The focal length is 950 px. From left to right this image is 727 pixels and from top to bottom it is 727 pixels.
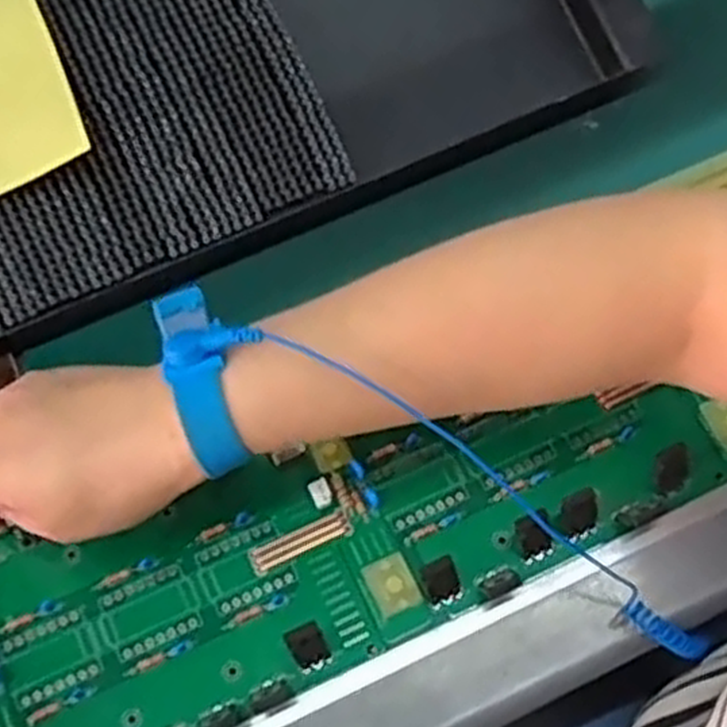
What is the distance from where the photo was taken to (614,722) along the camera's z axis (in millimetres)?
525

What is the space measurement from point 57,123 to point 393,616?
10.60 inches

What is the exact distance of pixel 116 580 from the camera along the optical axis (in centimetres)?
42.5

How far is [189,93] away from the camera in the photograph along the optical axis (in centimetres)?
47.5

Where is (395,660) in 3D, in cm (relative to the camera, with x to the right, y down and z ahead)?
(1.4, 12.7, 39.7)

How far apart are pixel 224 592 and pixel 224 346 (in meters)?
0.131

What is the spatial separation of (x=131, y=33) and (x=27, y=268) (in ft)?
0.413

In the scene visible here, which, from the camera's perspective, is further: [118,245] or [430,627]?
[118,245]

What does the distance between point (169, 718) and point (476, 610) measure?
0.460ft

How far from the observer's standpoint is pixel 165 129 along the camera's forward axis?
47.1cm

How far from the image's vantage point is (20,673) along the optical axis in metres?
0.412

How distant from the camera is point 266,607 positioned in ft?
1.369

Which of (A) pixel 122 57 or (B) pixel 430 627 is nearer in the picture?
(B) pixel 430 627

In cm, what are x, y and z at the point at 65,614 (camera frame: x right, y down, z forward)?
(-13.2, 11.2, 42.1)

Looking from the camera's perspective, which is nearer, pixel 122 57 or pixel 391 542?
pixel 391 542

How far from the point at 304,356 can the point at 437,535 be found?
0.422 feet

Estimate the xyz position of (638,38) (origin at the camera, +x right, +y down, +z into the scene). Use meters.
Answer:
(0.143, -0.167, 0.497)

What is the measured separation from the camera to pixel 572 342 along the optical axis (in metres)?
0.347

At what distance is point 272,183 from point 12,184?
4.64 inches

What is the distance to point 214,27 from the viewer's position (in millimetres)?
481

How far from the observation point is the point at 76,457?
0.358 m
